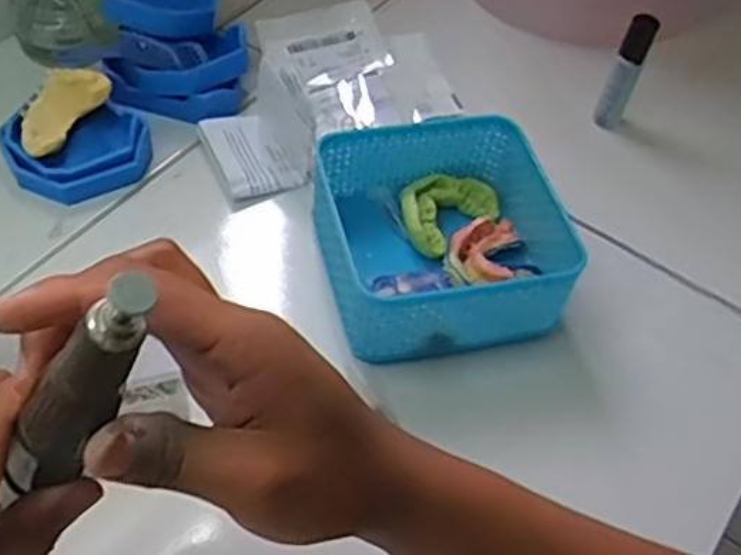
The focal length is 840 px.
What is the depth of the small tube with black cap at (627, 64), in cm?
58.4
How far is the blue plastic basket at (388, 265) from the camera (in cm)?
50.2
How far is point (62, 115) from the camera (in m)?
0.543
